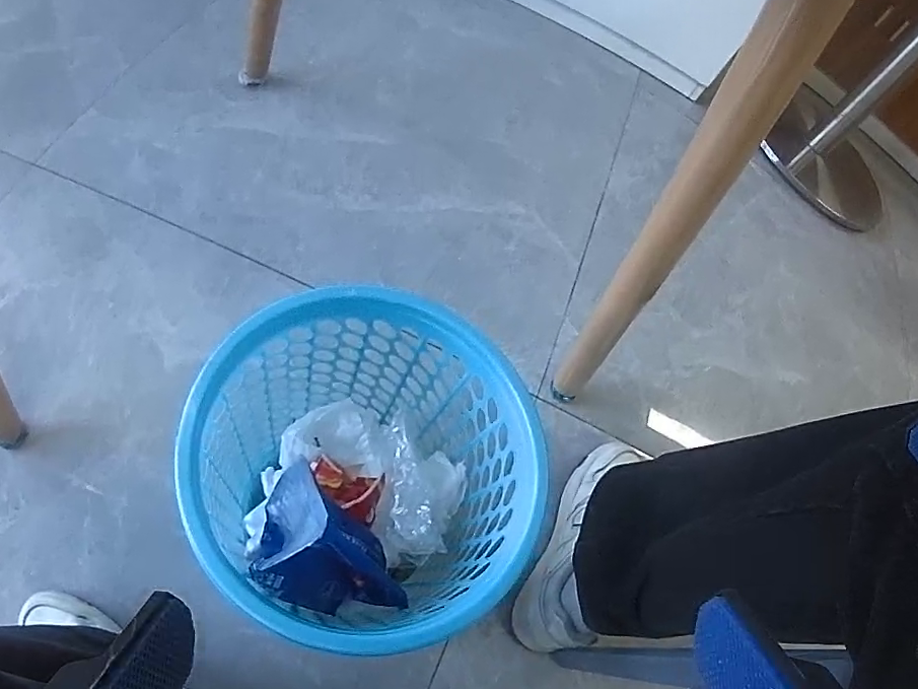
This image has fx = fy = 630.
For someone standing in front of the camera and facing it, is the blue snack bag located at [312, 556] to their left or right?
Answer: right
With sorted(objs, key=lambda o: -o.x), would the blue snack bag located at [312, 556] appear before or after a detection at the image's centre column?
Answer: after
